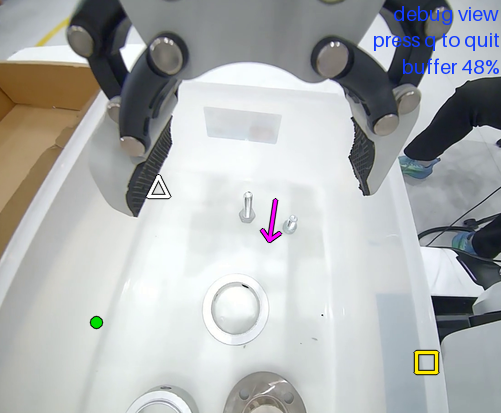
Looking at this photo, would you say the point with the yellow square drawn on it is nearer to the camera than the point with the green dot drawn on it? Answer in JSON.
{"value": true}
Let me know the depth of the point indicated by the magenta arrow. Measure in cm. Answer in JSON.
{"value_cm": 20.4}
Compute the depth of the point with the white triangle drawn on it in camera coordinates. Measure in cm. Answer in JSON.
{"value_cm": 22.9}
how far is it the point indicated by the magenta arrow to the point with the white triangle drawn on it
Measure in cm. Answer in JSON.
{"value_cm": 12.8}
